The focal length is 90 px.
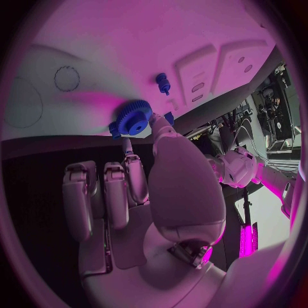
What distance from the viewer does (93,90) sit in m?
0.067

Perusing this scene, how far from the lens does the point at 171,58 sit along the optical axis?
0.068 meters

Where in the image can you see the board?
(96, 46)

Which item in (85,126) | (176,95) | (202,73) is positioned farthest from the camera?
(176,95)

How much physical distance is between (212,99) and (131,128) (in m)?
0.234

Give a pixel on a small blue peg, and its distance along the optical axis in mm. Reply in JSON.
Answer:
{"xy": [163, 83], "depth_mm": 86}

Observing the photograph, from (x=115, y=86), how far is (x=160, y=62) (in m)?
0.052

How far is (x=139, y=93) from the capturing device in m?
0.104

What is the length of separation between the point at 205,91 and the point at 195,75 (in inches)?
2.59

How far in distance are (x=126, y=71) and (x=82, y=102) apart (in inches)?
2.20

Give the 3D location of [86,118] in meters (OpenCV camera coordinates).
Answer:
(-0.091, -0.040, 0.096)

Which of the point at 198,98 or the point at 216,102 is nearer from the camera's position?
the point at 198,98

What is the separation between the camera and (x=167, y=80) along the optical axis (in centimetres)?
8.6

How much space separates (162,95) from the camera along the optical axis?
12.6 cm

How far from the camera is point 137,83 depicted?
0.287 ft

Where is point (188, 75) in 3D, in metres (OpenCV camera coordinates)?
(0.046, -0.080, 0.087)

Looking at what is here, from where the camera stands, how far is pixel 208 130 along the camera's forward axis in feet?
4.221

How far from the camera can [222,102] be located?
0.231 m

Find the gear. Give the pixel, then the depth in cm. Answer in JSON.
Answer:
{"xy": [133, 118], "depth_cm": 12.1}

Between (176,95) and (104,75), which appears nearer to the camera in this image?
(104,75)
